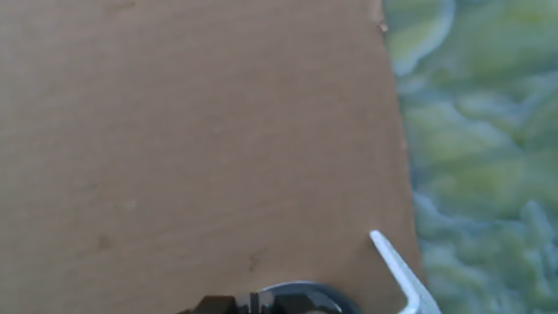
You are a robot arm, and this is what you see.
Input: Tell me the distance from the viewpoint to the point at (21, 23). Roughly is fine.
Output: 24 centimeters
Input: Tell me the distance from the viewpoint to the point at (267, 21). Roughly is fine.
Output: 26 centimeters
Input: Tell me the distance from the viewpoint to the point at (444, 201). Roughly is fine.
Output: 31 centimeters
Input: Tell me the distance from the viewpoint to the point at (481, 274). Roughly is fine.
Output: 34 centimeters
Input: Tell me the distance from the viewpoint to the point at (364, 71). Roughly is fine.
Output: 27 centimeters
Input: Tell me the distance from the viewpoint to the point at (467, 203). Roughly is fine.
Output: 32 centimeters
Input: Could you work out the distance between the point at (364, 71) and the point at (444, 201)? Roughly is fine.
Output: 8 centimeters
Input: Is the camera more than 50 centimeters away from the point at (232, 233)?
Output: no
